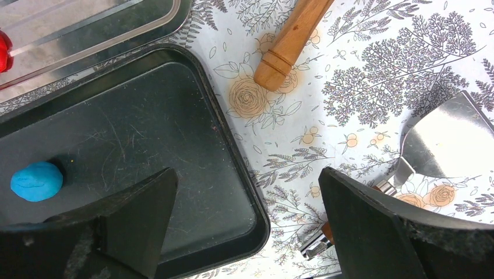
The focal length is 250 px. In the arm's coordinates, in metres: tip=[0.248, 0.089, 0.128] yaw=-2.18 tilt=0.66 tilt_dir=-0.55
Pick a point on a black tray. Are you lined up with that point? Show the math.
Black tray: at (133, 122)
Spot straight below the gripper: (254, 134)
Error right in the image ≈ -0.133 m
Error up in the image ≈ 0.014 m
Image right, in the arm's axes = (cos(yaw), sin(yaw)) = (cos(-2.18), sin(-2.18)) = (-0.572, -0.820)
Image up, in the arm's axes = (-sin(yaw), cos(yaw)) = (0.820, -0.572)
Move = error right × image right + error up × image up = -0.133 × (-0.572, -0.820) + 0.014 × (0.820, -0.572) = (0.088, 0.101) m
Target = tip + move = (0.248, 0.089) + (0.088, 0.101) = (0.336, 0.190) m
Distance to move = √(0.088² + 0.101²) = 0.134 m
Lined up (within 0.02 m)? 0.134 ≥ 0.02, so no
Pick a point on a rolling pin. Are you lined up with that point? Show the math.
Rolling pin: at (280, 57)
Spot straight below the gripper: (254, 134)
Error right in the image ≈ 0.024 m
Error up in the image ≈ 0.075 m
Image right, in the arm's axes = (cos(yaw), sin(yaw)) = (cos(-2.18), sin(-2.18)) = (-0.572, -0.820)
Image up, in the arm's axes = (-sin(yaw), cos(yaw)) = (0.820, -0.572)
Move = error right × image right + error up × image up = 0.024 × (-0.572, -0.820) + 0.075 × (0.820, -0.572) = (0.048, -0.063) m
Target = tip + move = (0.248, 0.089) + (0.048, -0.063) = (0.296, 0.026) m
Distance to move = √(0.048² + (-0.063)²) = 0.079 m
Lined up (within 0.02 m)? 0.079 ≥ 0.02, so no
